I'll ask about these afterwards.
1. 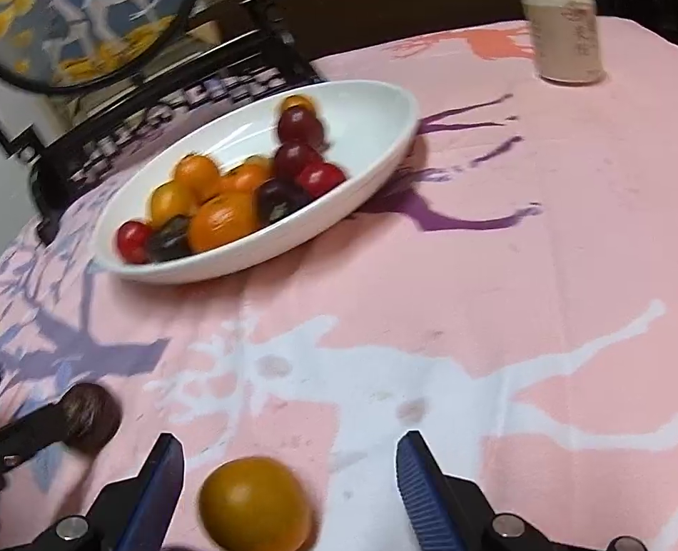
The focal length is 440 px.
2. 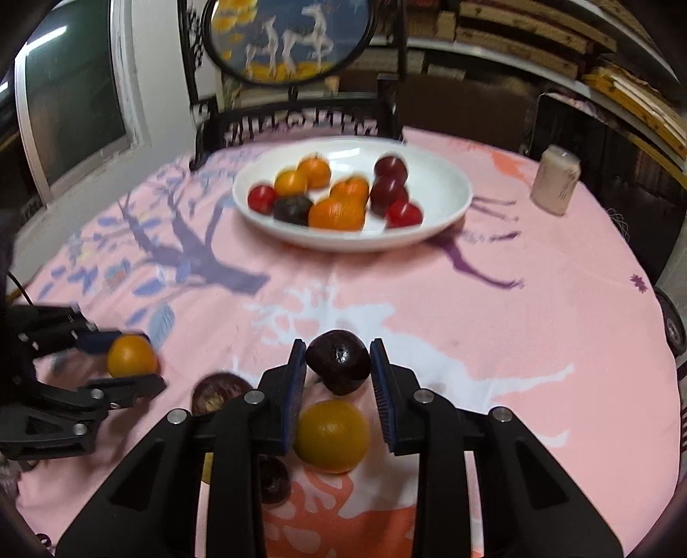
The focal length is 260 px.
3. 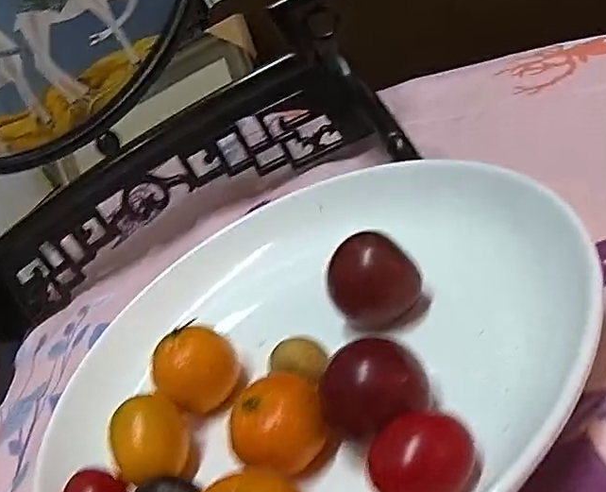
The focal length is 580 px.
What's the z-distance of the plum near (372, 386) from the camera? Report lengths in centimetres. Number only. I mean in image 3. 17.6
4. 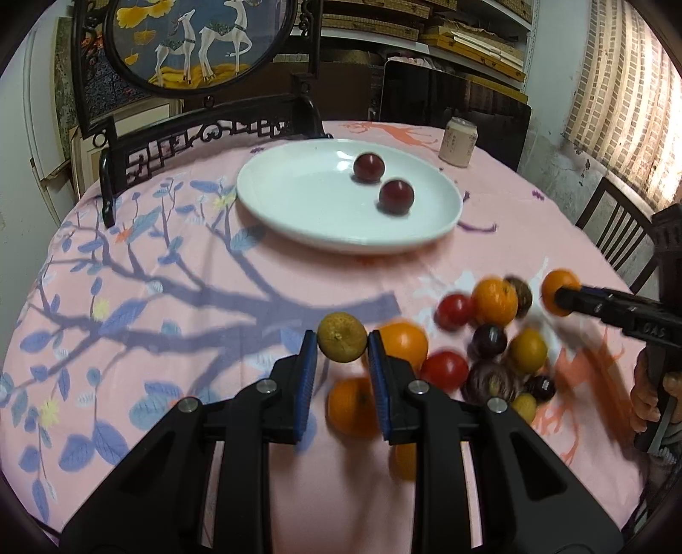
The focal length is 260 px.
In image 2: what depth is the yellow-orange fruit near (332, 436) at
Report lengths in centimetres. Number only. 9.6
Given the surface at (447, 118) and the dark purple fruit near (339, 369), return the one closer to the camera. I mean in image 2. dark purple fruit near (339, 369)
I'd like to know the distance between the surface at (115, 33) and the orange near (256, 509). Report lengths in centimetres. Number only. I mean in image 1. 51.6
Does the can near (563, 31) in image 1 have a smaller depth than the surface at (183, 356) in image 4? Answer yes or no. No.
